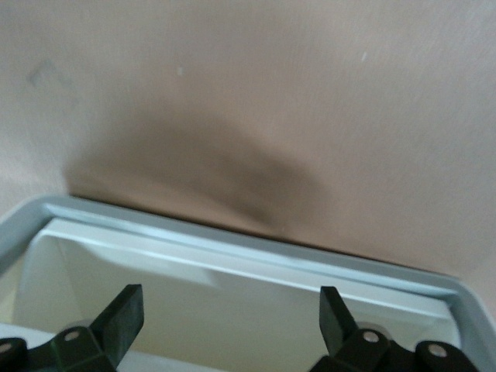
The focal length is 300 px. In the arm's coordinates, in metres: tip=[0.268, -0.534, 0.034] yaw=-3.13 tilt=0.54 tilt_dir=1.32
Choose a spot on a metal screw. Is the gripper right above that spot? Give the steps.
Metal screw: pixel (436, 349)
Spot straight below the gripper: (237, 276)
Offset right in the image ≈ 0.078 m
Offset up in the image ≈ 0.046 m, after correcting for the viewing angle (in raw pixels, the point is below the landing spot)
Image right, in the arm's axes = (cos(yaw), sin(yaw)) = (cos(-3.13), sin(-3.13)) = (-1.000, -0.012)
Image up, in the arm's axes = (-sin(yaw), cos(yaw)) = (0.012, -1.000)
Move = offset right × image right + offset up × image up = 0.078 × (-1.000, -0.012) + 0.046 × (0.012, -1.000) = (-0.077, -0.047) m
Target = tip + move = (0.268, -0.534) + (-0.077, -0.047) = (0.191, -0.581) m
Distance to move = √((-0.077)² + (-0.047)²) = 0.090 m
Lined up (within 0.02 m)? 0.090 ≥ 0.02, so no
